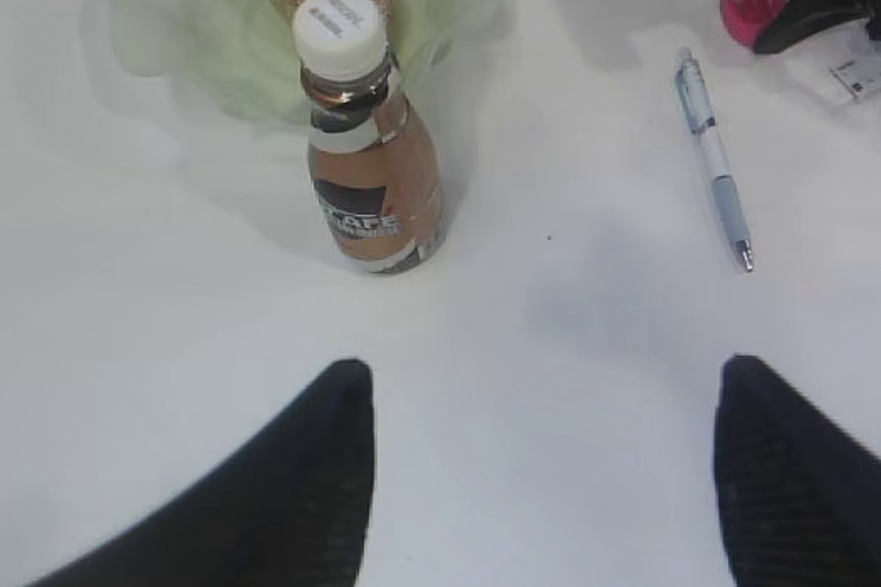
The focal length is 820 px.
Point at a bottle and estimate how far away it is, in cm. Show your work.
Pixel: (373, 168)
Edges: (310, 149), (416, 113)
Apparent size = sqrt((416 - 310)^2 + (149 - 113)^2) = 112 px
True size: about 4.7 cm
Distance from the camera = focal length * true size / apparent size = 820 * 4.7 / 112 = 34.4 cm
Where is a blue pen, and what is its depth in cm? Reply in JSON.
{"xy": [690, 88], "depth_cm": 48.1}
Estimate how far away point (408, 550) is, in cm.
36.2
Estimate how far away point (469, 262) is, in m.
0.432
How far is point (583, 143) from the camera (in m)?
0.472
